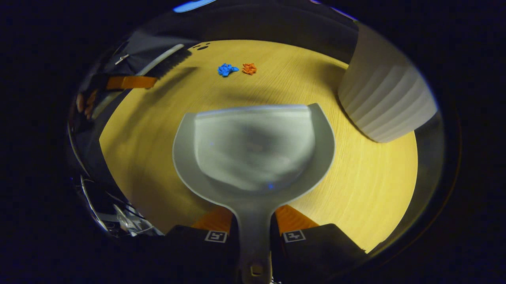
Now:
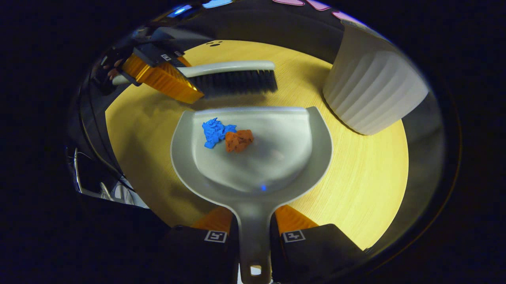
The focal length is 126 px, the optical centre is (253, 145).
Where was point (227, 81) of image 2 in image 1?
moved
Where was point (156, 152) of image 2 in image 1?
[167, 185]
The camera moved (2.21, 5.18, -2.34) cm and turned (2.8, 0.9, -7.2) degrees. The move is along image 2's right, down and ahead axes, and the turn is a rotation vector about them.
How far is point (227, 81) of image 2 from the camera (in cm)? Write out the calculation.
Same point in image 1: it moved, so can't triangulate
Depth by eye ≈ 14.3 cm
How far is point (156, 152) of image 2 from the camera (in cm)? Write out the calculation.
Same point in image 1: (167, 185)
Lens distortion: too large to triangulate
Depth by eye ≈ 18.5 cm
